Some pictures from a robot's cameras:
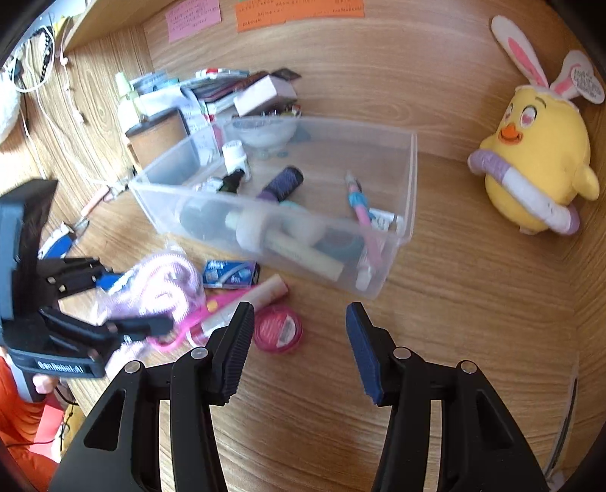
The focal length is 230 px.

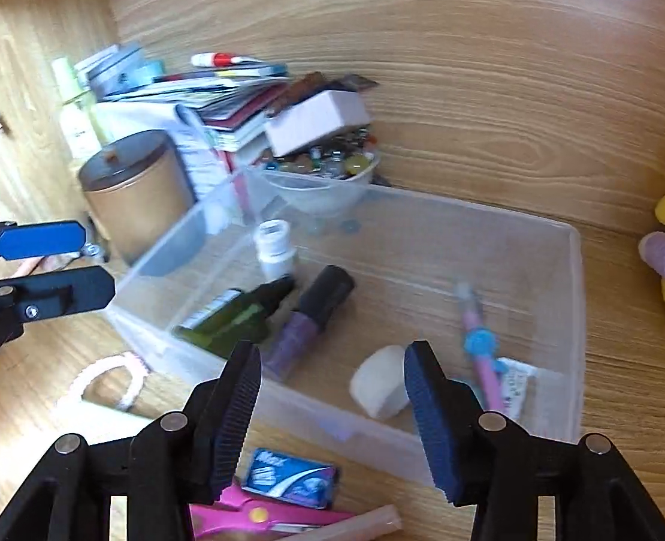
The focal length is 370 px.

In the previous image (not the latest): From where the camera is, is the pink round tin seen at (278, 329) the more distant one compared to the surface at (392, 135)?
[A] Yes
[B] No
[B] No
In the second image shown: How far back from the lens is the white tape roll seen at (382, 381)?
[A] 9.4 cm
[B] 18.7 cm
[B] 18.7 cm
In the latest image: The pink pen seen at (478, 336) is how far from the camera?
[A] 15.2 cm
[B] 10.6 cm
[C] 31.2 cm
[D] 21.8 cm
[D] 21.8 cm
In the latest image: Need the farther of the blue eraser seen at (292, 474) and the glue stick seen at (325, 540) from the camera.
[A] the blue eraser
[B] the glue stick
[A] the blue eraser
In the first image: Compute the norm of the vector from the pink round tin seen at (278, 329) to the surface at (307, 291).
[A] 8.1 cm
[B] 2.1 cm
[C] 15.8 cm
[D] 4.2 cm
[D] 4.2 cm
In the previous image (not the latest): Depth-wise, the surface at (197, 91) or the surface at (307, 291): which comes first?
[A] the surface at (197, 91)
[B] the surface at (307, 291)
[B] the surface at (307, 291)
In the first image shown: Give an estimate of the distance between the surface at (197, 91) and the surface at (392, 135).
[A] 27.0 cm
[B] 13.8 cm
[A] 27.0 cm
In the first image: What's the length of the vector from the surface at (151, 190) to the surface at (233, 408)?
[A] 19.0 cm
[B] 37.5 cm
[A] 19.0 cm
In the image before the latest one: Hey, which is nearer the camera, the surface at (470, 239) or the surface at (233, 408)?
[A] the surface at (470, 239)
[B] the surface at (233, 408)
[B] the surface at (233, 408)
